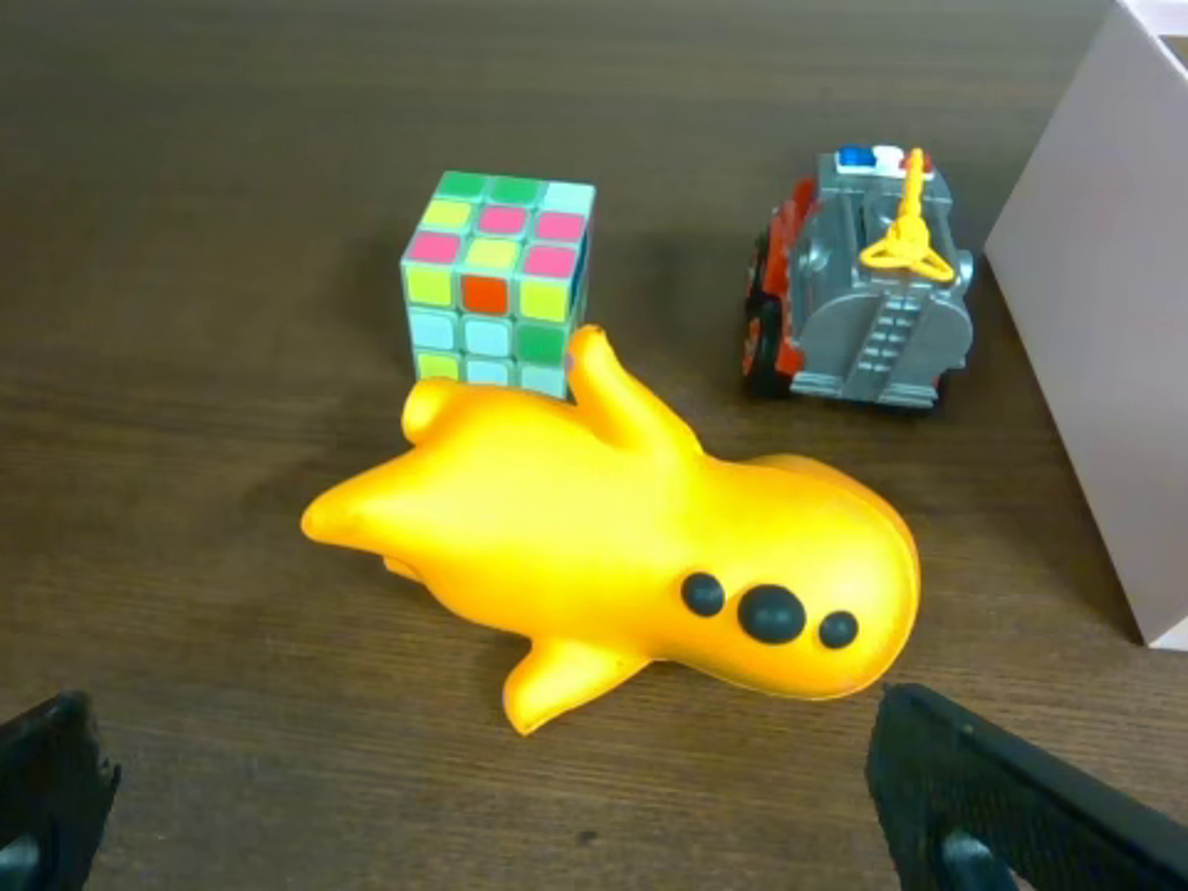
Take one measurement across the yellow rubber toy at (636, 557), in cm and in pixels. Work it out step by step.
Physical size ≈ 11.9 cm
Edge pixels: (439, 381), (791, 696)
Size in the image = √((791 − 439)² + (696 − 381)²) = 472 px
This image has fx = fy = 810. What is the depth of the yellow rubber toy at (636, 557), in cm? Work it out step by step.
Distance from the camera = focal length × physical size ÷ size in the image = 810 × 11.9 ÷ 472 = 20.4 cm
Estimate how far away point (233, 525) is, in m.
0.259
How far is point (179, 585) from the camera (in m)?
0.245
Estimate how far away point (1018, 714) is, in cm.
21.3
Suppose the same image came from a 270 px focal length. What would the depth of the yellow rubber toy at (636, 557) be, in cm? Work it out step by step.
Distance from the camera = focal length × physical size ÷ size in the image = 270 × 11.9 ÷ 472 = 6.8 cm
